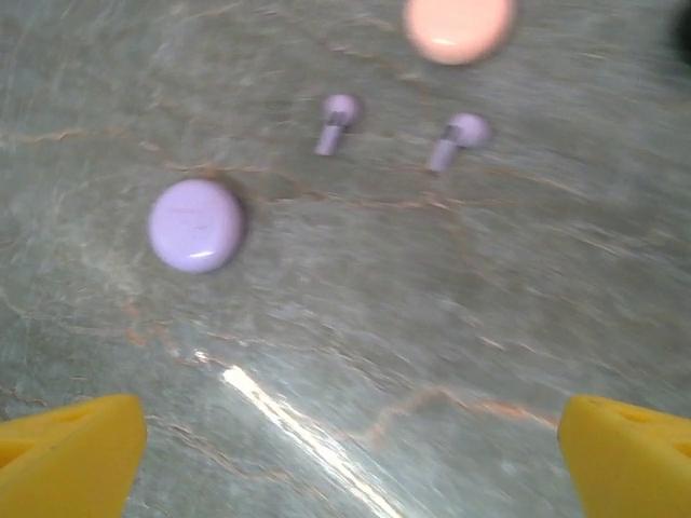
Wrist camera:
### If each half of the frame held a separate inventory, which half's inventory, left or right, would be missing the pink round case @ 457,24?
left

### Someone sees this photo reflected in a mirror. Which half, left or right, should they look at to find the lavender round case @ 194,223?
right

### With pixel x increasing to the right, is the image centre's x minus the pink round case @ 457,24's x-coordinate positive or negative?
negative

